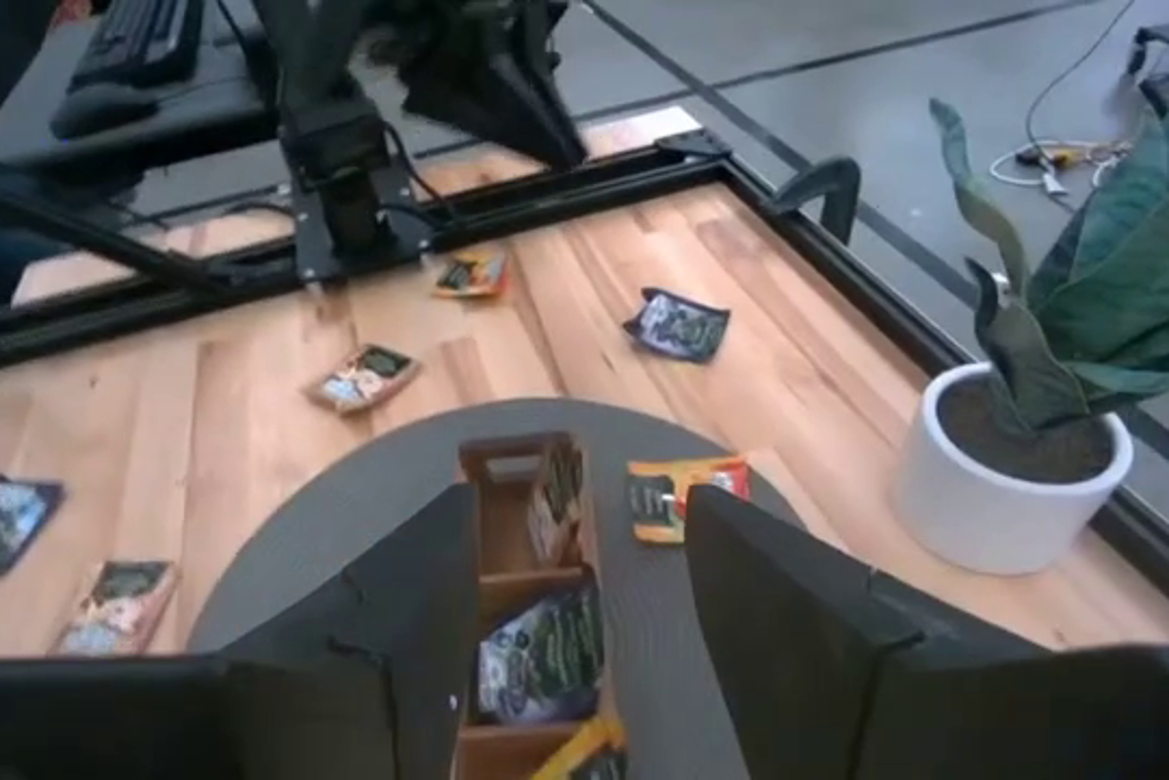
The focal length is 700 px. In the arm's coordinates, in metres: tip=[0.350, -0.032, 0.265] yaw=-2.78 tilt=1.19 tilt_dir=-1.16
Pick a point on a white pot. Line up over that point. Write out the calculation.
White pot: at (999, 523)
Where the gripper would land: below the picture
Error right in the picture ≈ 0.206 m
Error up in the picture ≈ 0.150 m
Picture right, in the arm's axes = (cos(yaw), sin(yaw)) = (cos(-2.78), sin(-2.78)) = (-0.935, -0.354)
Picture up, in the arm's axes = (-sin(yaw), cos(yaw)) = (0.354, -0.935)
Move = error right × picture right + error up × picture up = 0.206 × (-0.935, -0.354) + 0.150 × (0.354, -0.935) = (-0.140, -0.213) m
Goal = tip + move = (0.350, -0.032) + (-0.140, -0.213) = (0.210, -0.245) m
Length of the move = √((-0.140)² + (-0.213)²) = 0.255 m
Already lined up (within 0.02 m)? 0.255 ≥ 0.02, so no
